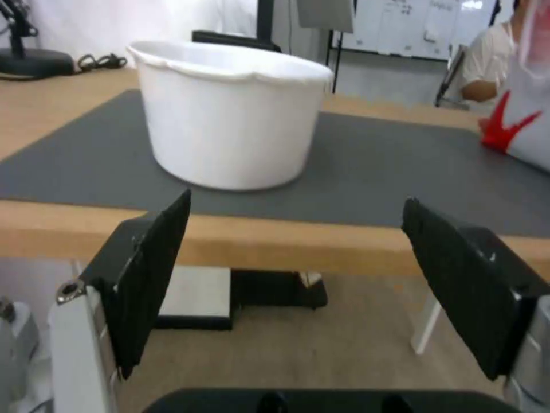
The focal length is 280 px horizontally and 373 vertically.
In camera coordinates, the bowl @ (229, 114) has a depth of 255 millimeters.
Between pixel (94, 171) and pixel (368, 124), the one more in the foreground is pixel (94, 171).
From where the picture was taken, pixel (98, 47) is about 763 millimeters away.
The estimated depth of pixel (353, 72) from the camera is 2945 millimeters.
The scene depth at pixel (422, 178) is 391 millimeters.
Along the camera's viewing axis, pixel (406, 63) is 2963 millimeters out.
Pixel (408, 77) sits 3018 millimeters from the camera.
The direct distance between pixel (98, 47) and the bowl @ (229, 114) works out to 726 millimeters.
